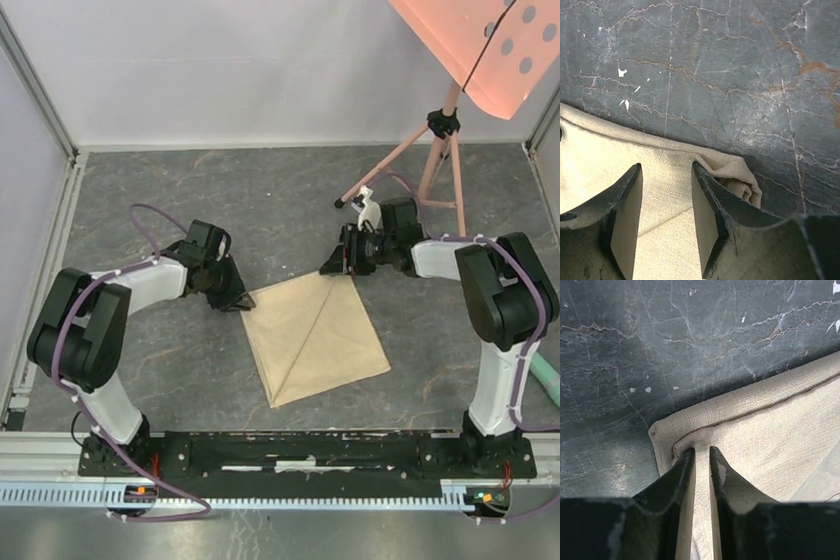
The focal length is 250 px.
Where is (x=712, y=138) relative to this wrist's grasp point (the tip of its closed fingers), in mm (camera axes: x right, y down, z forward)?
(27, -18, 0)

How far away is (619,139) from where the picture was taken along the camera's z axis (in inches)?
7.67

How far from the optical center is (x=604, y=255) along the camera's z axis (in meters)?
0.061

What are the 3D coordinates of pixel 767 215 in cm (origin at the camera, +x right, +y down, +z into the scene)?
(2.0, 2.3, 7.8)

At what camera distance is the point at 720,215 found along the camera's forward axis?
0.256 feet

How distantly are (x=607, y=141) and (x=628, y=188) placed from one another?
11.3 cm

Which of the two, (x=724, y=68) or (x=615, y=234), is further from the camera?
(x=724, y=68)

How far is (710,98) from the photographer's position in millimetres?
145

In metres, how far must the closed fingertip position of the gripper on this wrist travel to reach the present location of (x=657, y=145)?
0.029

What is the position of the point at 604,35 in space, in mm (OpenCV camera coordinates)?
(-77, -85, 197)

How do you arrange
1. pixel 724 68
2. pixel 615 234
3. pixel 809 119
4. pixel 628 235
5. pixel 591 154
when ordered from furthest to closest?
pixel 591 154
pixel 724 68
pixel 809 119
pixel 628 235
pixel 615 234

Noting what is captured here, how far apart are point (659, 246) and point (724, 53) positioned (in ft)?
0.450

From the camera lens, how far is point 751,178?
0.134m

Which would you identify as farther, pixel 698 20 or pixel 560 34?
pixel 560 34

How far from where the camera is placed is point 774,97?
0.125 metres

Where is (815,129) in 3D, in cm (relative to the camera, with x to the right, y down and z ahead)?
(5.0, -0.5, 11.6)

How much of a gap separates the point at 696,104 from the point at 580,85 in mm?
140

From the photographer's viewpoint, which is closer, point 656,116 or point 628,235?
point 628,235

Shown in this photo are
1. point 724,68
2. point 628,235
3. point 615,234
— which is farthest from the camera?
point 724,68

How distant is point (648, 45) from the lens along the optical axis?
0.169 meters

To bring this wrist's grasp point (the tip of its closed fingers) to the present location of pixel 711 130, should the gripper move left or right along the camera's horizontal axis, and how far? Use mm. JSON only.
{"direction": "right", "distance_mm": 26}

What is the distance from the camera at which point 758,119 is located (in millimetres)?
131

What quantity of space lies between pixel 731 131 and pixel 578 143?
0.162m

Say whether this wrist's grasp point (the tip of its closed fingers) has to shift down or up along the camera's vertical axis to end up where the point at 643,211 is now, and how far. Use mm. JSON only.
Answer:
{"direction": "down", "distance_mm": 36}

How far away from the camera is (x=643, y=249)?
191 mm

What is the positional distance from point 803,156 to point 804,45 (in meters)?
0.048

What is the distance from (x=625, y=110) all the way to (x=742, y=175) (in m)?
0.108
